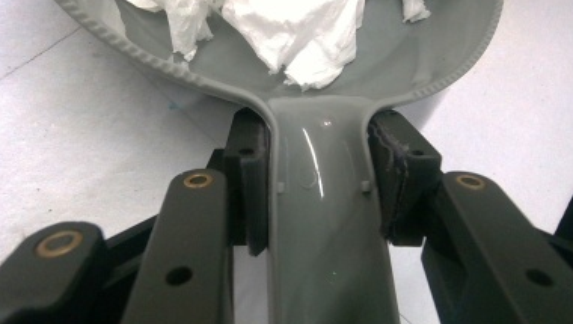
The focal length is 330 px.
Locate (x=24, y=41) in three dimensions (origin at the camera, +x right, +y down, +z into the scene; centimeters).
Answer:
(-8.8, -4.1, 11.2)

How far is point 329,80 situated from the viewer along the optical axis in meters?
0.122

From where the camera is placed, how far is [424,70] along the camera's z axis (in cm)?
12.3

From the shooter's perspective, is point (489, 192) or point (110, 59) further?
point (110, 59)

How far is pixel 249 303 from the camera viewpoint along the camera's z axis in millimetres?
109

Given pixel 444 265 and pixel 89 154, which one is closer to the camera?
pixel 444 265

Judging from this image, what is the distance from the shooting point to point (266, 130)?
0.095 m

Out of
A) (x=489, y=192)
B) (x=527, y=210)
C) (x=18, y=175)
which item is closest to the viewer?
(x=489, y=192)

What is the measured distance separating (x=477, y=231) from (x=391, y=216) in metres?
0.024

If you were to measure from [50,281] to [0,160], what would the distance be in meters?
0.075

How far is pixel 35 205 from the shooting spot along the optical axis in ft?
0.334

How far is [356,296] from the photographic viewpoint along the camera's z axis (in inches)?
3.20

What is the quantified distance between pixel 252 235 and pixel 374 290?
0.034m

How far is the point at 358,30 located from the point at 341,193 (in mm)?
79

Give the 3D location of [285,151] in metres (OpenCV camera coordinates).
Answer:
(0.000, -0.003, 0.096)

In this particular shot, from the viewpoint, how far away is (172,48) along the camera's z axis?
0.112 m

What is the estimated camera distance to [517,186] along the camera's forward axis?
14.6 cm
